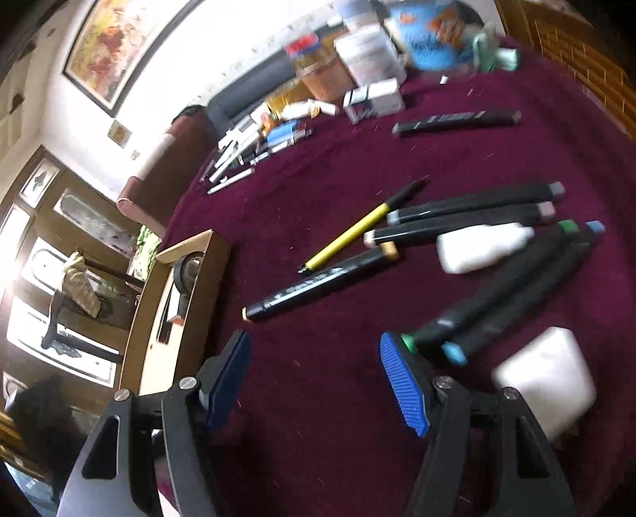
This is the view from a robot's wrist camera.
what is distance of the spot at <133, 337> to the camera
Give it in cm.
The depth is 31.7 centimetres.
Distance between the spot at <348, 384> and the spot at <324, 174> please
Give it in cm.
~22.5 centimetres
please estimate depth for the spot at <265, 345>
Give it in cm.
It's 20.4 centimetres away.
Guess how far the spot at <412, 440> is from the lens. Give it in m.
Its depth is about 0.111 metres.
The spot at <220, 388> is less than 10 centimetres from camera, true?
Yep.
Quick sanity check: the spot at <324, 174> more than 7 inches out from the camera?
Yep.
